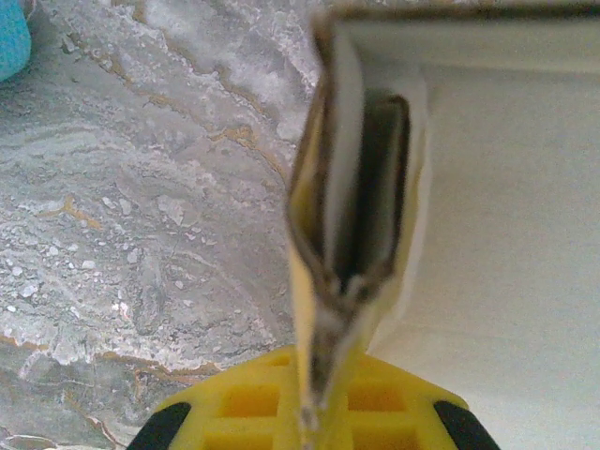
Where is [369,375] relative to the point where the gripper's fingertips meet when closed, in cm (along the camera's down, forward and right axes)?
(-0.6, -2.1, 1.1)

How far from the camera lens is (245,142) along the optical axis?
0.123 m

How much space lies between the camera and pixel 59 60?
4.69 inches

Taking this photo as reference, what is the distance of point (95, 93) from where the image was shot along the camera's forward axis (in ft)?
0.395

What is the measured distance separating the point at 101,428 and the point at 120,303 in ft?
0.155

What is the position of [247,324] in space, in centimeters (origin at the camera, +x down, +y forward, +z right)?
(3.5, 12.8, -2.0)

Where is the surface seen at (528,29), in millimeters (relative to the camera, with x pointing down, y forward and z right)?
(-60, 111, 69)

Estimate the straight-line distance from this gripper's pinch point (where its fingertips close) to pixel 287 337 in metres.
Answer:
0.037

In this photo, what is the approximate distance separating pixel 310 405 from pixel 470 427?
0.025 m

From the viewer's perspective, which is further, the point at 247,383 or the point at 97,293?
the point at 97,293

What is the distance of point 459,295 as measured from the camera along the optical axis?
0.406 feet

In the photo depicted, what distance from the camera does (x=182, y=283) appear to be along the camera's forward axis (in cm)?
12.6

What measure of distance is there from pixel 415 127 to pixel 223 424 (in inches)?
3.83

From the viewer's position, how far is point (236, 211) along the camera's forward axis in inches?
4.91

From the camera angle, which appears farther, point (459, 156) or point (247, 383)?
point (459, 156)

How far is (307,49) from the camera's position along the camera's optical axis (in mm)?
120

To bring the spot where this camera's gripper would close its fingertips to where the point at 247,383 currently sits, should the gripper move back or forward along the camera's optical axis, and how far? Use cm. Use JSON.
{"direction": "back", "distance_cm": 2.2}

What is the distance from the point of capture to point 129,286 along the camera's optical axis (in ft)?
0.414

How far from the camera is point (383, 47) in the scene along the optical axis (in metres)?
0.116

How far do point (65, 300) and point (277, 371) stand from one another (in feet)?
0.307

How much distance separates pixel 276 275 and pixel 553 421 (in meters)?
0.114

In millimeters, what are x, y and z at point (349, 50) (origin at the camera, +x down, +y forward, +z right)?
(-56, 117, 14)

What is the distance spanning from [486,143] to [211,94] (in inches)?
3.55

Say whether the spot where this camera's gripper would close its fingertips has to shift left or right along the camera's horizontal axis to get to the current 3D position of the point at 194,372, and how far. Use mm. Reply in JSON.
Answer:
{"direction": "left", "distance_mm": 40}

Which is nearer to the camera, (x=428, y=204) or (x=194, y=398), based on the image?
(x=194, y=398)
